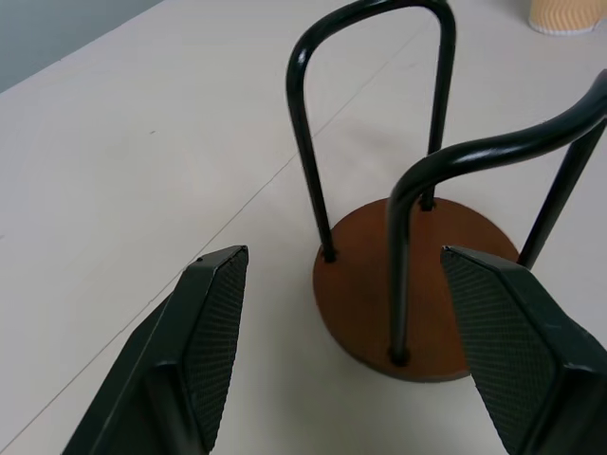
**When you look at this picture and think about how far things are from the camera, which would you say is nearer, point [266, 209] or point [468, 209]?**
point [468, 209]

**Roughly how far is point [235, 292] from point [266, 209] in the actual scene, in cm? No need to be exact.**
17

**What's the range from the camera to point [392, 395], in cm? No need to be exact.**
17

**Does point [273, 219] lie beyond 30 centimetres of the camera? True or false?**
false

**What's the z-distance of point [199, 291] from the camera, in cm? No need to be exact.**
7

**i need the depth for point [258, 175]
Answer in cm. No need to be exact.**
28

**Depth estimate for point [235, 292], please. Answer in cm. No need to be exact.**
9

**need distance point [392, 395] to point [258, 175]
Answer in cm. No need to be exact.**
18

